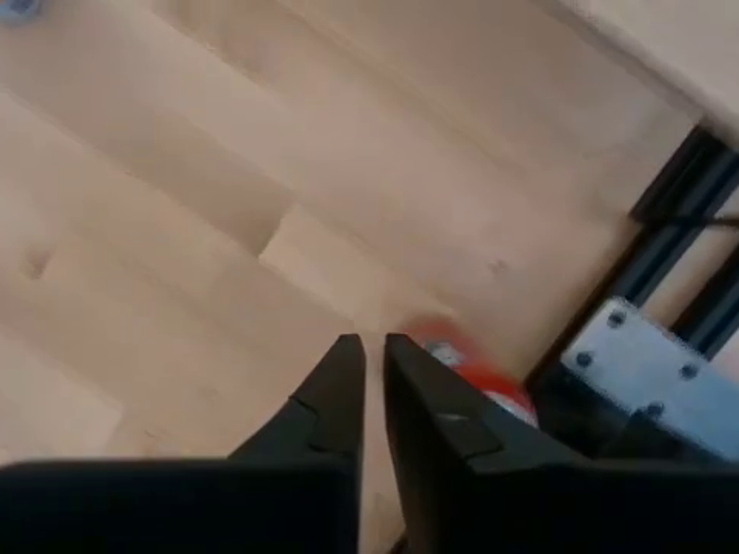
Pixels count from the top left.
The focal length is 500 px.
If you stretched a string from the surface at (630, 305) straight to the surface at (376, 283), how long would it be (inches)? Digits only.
6.0
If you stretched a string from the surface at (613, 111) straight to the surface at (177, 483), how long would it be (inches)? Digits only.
13.5
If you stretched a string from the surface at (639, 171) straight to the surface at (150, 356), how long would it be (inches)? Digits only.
13.1
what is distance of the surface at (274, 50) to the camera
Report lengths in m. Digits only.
0.300
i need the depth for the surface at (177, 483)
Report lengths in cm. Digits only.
3.4
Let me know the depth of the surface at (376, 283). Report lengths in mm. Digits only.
323
